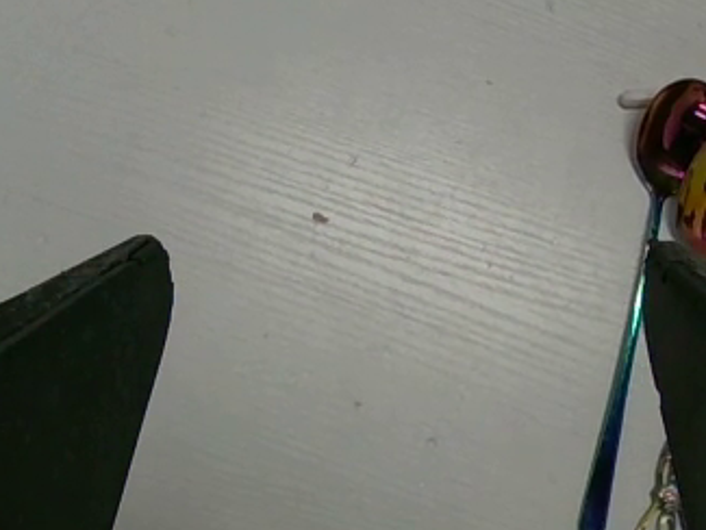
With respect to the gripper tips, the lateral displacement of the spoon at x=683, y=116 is 0.117 meters right.
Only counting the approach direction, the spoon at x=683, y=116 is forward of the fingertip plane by 0.181 meters.
